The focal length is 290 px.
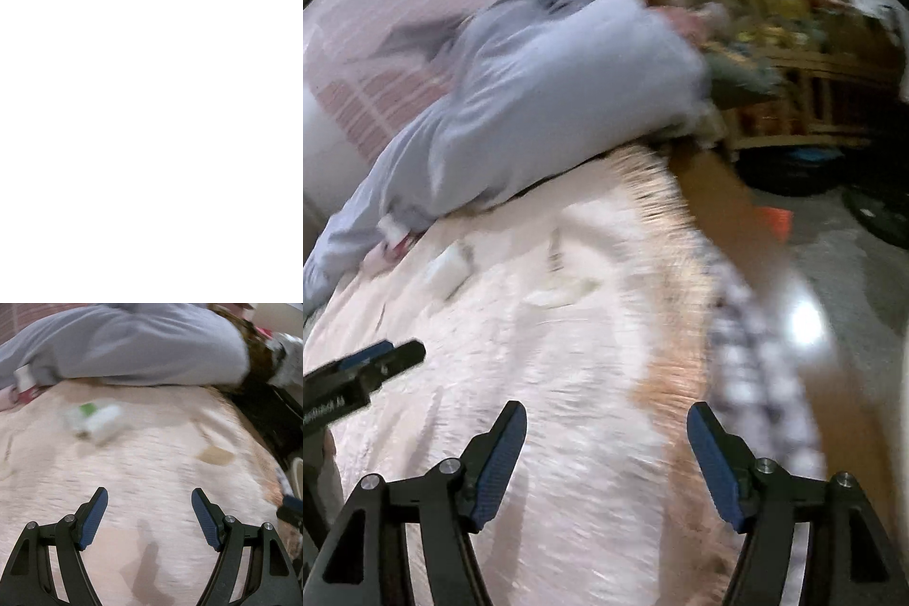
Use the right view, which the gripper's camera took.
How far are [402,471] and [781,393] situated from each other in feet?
0.99

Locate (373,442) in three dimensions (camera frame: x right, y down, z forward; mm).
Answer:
(-274, 154, 234)

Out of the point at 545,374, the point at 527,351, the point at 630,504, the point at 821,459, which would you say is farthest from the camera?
the point at 527,351

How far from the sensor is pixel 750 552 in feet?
0.13

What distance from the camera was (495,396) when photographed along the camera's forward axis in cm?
19.7

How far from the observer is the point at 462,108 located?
271 mm

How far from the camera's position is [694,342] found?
0.494 feet

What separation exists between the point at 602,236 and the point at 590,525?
0.690 feet

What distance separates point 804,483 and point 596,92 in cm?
32.2

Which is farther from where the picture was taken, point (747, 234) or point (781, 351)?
point (747, 234)

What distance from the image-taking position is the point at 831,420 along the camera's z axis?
0.11 m

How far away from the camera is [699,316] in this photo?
15.6 cm

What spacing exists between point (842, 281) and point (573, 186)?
2.475 feet

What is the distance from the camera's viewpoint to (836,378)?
0.411ft

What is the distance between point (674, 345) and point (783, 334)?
6.9cm

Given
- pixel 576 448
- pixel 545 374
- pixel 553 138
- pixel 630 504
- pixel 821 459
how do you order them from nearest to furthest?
pixel 821 459
pixel 630 504
pixel 576 448
pixel 545 374
pixel 553 138

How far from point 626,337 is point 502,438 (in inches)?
4.53

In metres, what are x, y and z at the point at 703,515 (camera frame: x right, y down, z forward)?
(0.044, 0.093, 0.101)

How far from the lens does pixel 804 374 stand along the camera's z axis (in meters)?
0.14

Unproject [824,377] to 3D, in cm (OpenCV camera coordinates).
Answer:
(12.4, 3.8, 12.9)

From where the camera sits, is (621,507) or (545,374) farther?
(545,374)

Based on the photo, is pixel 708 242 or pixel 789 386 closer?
pixel 789 386

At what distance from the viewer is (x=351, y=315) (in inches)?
19.10
